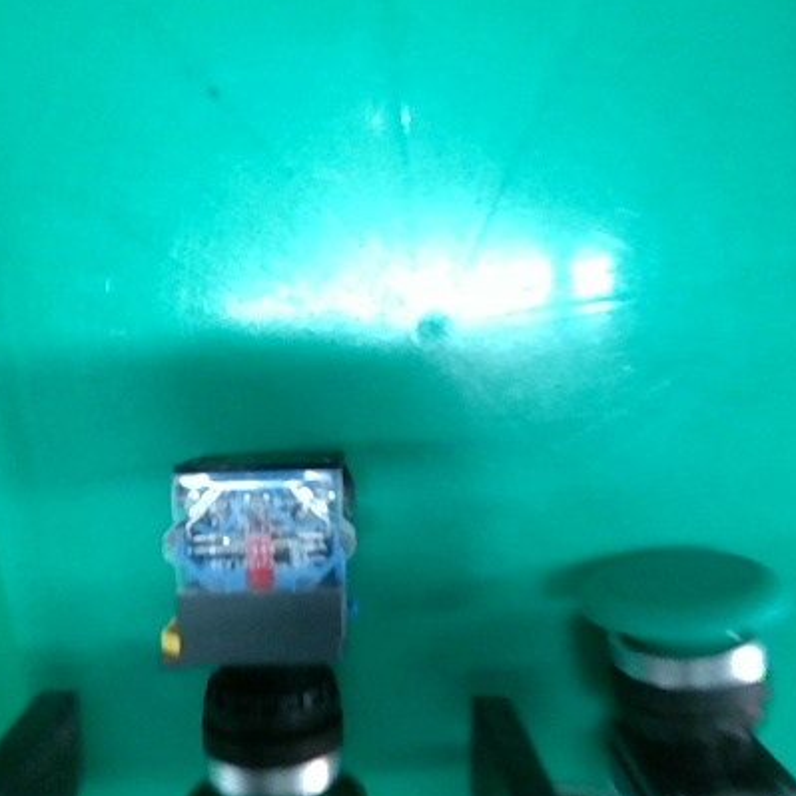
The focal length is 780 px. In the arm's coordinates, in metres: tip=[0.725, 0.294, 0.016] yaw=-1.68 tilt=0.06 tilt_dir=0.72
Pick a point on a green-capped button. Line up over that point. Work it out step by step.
Green-capped button: pixel (258, 623)
Where the gripper would land: (281, 724)
Error right in the picture ≈ -0.003 m
Error up in the picture ≈ 0.026 m
Picture right, in the arm's axes = (cos(yaw), sin(yaw)) = (cos(-1.68), sin(-1.68)) = (-0.109, -0.994)
Picture up, in the arm's axes = (-sin(yaw), cos(yaw)) = (0.994, -0.109)
Move = error right · picture right + error up · picture up = -0.003 · (-0.109, -0.994) + 0.026 · (0.994, -0.109) = (0.026, 0.000) m
Goal = tip + move = (0.725, 0.294) + (0.026, 0.000) = (0.751, 0.294) m
Distance to move = √(0.026² + 0.000²) = 0.026 m
Lined up to begin with (within 0.02 m)? 0.026 ≥ 0.02, so no
